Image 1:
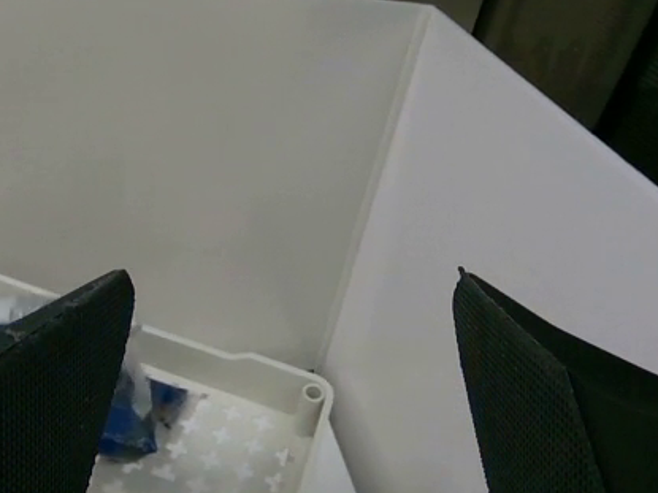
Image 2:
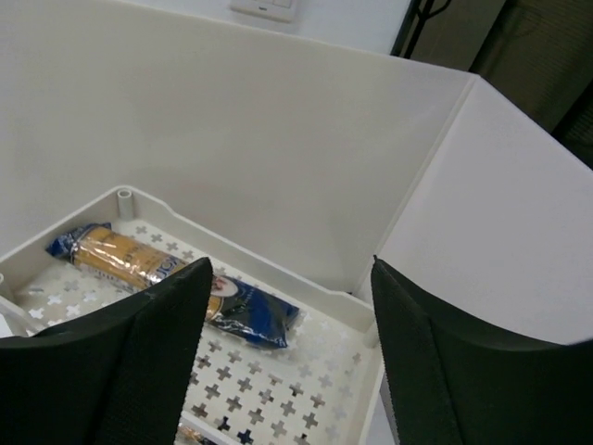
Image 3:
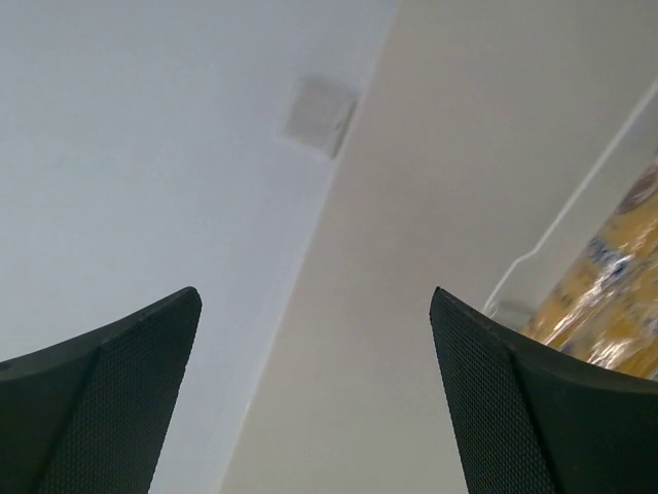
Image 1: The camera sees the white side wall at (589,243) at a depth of 45 cm.
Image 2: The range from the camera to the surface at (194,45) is 46 cm.
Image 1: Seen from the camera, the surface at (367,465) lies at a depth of 82 cm.
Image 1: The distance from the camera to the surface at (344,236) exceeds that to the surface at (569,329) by 31 cm.
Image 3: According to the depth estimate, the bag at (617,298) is 27 cm from the camera.
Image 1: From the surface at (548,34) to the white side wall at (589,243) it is 297 cm.
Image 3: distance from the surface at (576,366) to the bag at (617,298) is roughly 24 cm
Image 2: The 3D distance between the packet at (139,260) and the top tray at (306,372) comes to 22 cm.
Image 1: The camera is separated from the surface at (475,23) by 333 cm.
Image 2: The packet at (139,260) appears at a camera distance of 41 cm.
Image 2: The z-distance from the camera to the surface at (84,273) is 42 cm.
